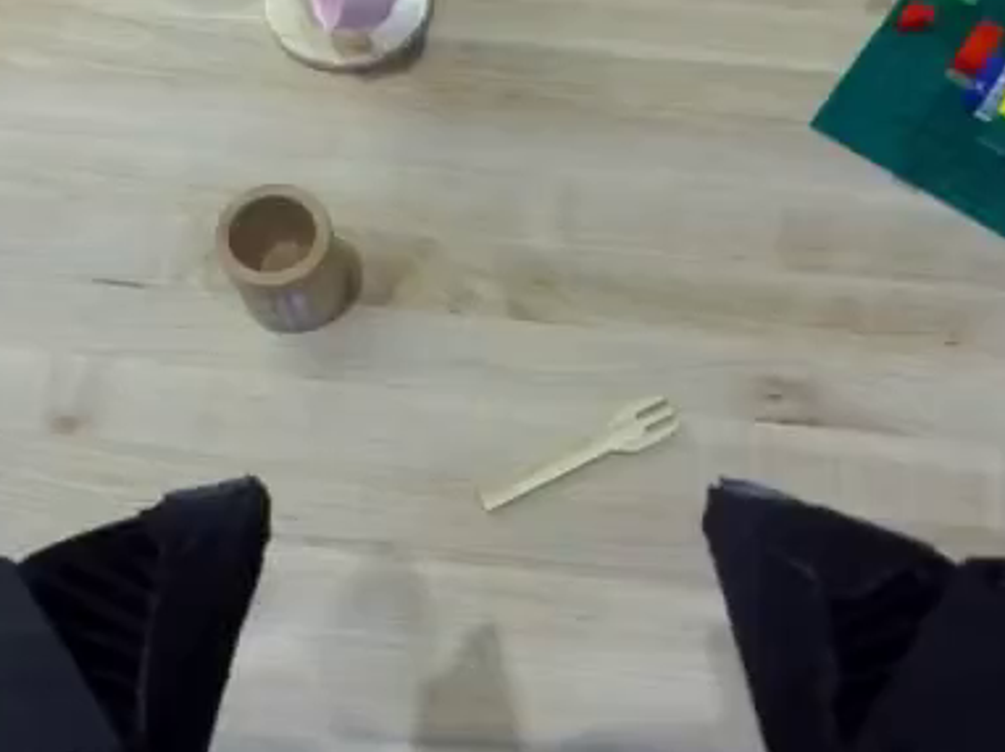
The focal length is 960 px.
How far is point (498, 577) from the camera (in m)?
0.481
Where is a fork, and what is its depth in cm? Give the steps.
Position in the image: (582, 458)
Endpoints: (481, 504), (674, 408)
Size in pixels = √((674 − 481)² + (504 − 408)²) = 216 px
Real size ≈ 11.3 cm
Distance = focal length × real size ÷ size in pixels = 960 × 11.3 ÷ 216 = 50.2 cm
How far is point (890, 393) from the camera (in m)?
0.512
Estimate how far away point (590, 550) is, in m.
0.485
